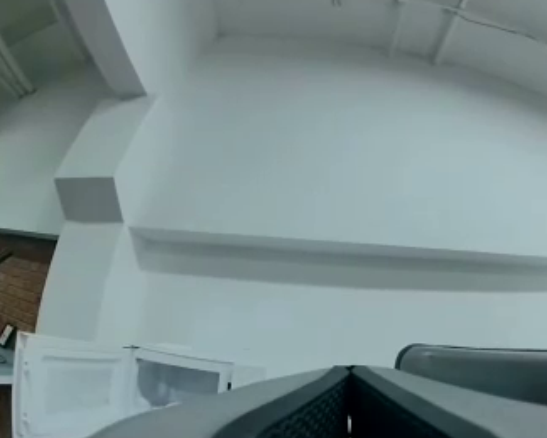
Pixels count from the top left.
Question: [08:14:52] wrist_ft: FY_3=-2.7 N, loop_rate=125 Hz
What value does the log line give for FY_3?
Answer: -2.7 N

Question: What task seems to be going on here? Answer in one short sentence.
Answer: No clear task can be seen, as the camera is mostly facing a blank wall and the ceiling.

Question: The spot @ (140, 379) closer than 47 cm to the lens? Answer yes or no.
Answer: No.

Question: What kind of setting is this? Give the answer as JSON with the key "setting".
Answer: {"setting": "indoor room with tall white walls and a patch of brick"}

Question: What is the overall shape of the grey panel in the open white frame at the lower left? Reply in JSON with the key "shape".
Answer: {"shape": "roughly rectangular"}

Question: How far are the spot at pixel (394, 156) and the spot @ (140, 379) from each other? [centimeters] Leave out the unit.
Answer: 140.1

